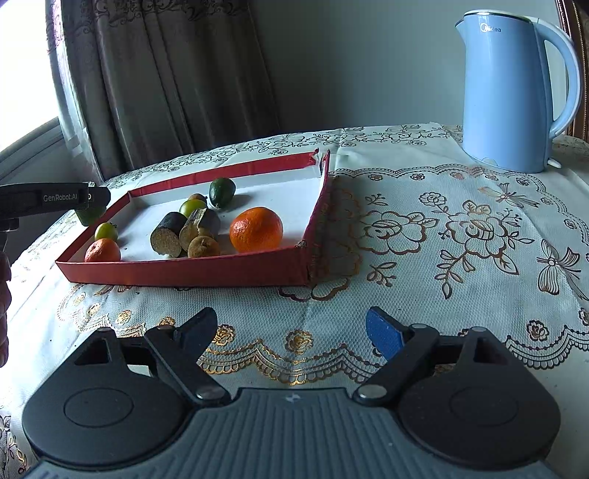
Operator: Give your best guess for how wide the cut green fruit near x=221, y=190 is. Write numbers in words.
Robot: thirty millimetres
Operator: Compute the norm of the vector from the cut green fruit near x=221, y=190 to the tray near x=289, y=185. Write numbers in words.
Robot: eighty-one millimetres
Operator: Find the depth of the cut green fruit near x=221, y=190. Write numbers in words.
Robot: three hundred ten millimetres
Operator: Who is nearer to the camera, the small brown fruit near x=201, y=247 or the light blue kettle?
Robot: the small brown fruit
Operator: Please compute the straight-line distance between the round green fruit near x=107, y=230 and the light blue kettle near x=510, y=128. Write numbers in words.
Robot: five hundred forty-six millimetres
